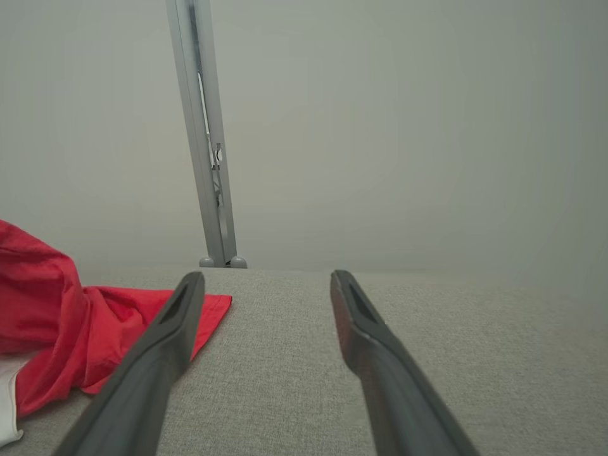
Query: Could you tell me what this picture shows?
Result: A gripper with two open fingers reaches over a grey textured surface, with rumpled red fabric on the left and a metal post standing in front of a plain pale wall.
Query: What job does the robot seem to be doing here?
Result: Possibly handling fabric
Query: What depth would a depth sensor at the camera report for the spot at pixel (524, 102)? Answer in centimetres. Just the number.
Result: 56.1
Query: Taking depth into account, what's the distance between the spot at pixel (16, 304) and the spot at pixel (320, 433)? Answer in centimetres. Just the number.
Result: 25.0
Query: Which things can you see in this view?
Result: Two dark gripper fingers, a crumpled red cloth, part of something white, a grey textured surface and an upright metal rail.
